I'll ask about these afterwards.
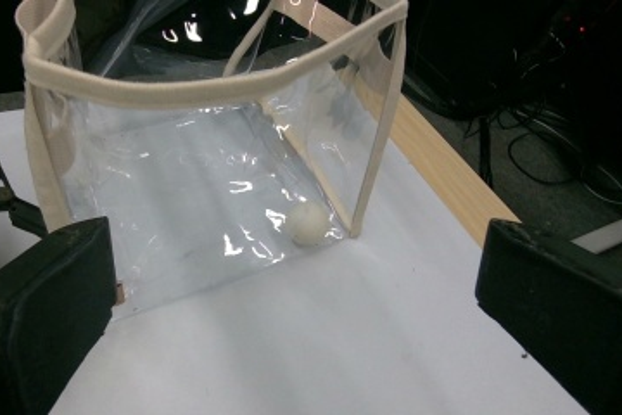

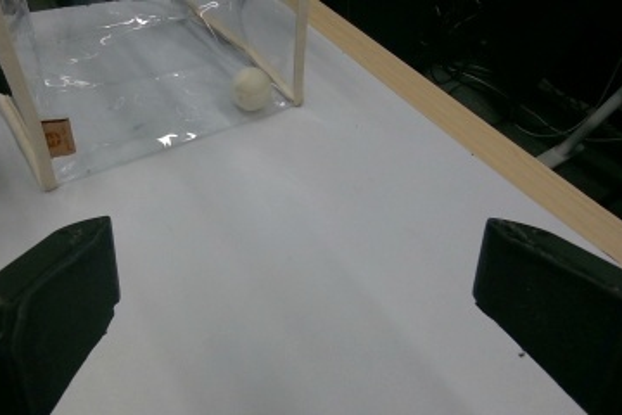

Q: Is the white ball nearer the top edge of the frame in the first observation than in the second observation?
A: no
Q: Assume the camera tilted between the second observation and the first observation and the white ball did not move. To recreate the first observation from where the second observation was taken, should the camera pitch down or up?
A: up
